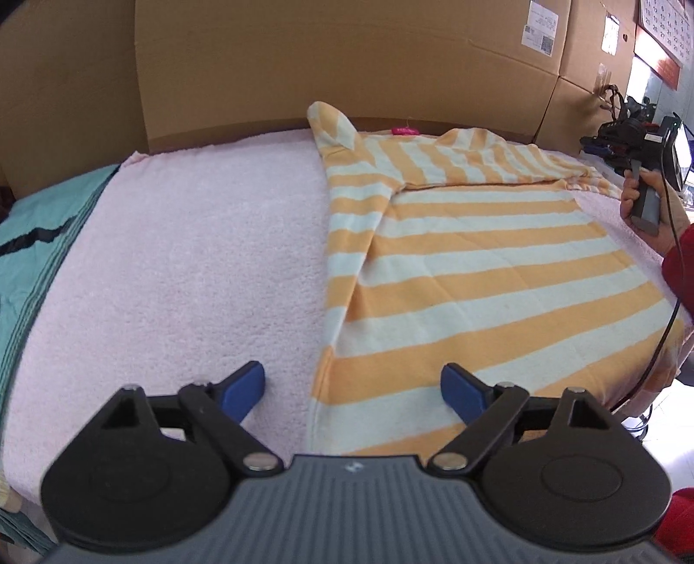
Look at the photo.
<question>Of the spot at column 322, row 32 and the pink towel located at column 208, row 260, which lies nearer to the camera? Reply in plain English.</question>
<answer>The pink towel located at column 208, row 260, I think.</answer>
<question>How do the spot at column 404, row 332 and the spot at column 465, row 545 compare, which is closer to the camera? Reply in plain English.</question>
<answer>It's the spot at column 465, row 545.</answer>
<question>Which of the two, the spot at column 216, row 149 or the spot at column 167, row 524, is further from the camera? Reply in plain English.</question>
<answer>The spot at column 216, row 149 is further.</answer>
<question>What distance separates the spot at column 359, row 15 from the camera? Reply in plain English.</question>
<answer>Depth: 11.3 inches.</answer>
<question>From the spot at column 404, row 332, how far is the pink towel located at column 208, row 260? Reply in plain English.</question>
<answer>Somewhere around 5.4 inches.</answer>
